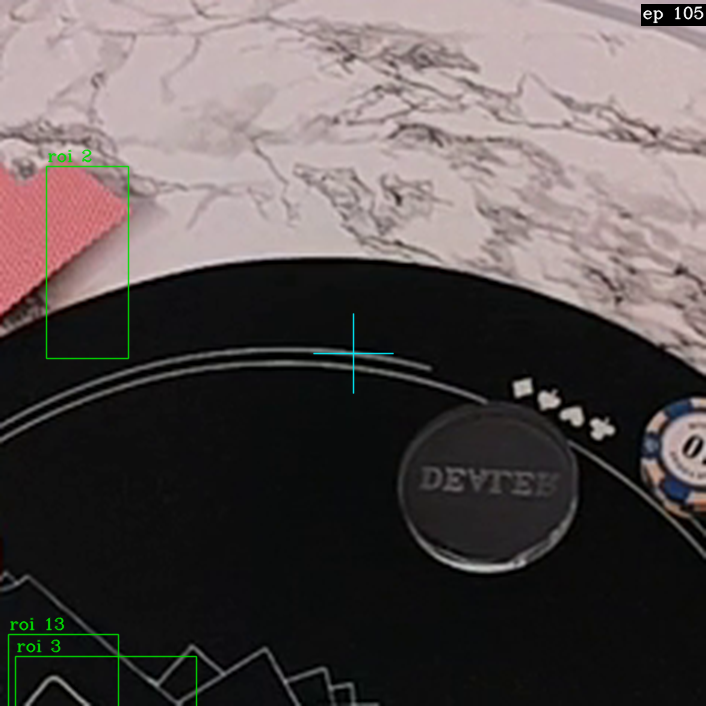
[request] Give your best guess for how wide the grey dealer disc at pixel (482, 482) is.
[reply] 60 mm
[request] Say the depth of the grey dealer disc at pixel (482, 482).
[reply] 339 mm
